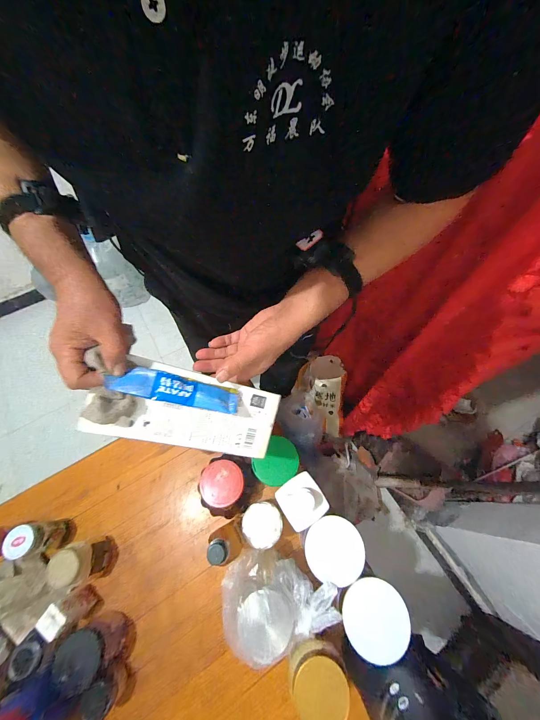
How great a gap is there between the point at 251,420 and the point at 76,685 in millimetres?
644

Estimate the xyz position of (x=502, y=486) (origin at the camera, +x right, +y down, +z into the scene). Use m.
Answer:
(0.788, 0.429, 0.900)

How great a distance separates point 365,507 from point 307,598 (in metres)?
0.595

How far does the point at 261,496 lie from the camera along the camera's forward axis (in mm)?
686

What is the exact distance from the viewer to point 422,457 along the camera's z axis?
118.2 cm

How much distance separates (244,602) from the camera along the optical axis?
46.1 cm

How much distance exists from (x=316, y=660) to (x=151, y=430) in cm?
50.4

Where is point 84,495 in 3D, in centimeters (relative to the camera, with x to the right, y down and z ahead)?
(-49.4, 36.1, 71.0)

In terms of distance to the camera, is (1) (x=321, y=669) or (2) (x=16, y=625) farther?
(2) (x=16, y=625)

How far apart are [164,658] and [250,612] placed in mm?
312

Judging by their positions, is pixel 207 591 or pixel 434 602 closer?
pixel 207 591

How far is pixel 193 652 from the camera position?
0.572m

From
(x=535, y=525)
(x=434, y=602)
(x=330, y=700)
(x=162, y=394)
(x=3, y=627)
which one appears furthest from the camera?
(x=434, y=602)

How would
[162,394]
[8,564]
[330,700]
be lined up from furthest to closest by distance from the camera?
1. [8,564]
2. [330,700]
3. [162,394]

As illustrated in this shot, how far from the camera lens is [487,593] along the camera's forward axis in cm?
86.5

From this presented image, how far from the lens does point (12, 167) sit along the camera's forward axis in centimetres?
27.4

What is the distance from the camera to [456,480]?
3.489 feet

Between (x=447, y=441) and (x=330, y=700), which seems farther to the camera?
(x=447, y=441)

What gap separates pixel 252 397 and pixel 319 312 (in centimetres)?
16.2

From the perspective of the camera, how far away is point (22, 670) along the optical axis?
506 mm

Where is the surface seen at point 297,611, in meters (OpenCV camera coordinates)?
(0.049, 0.450, 0.476)

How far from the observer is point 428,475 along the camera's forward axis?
1135mm

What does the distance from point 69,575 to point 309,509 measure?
20.41 inches
